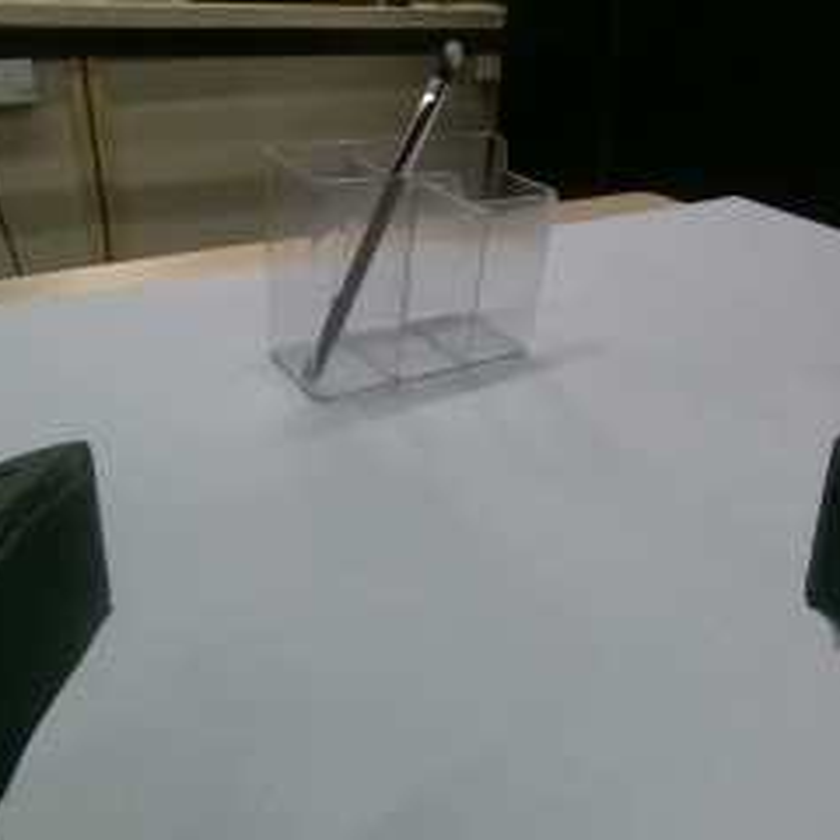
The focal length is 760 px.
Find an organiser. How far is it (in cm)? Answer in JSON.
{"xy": [411, 260], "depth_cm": 33.0}
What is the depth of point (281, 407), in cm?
34.1
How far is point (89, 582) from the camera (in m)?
0.08
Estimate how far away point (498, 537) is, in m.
0.28
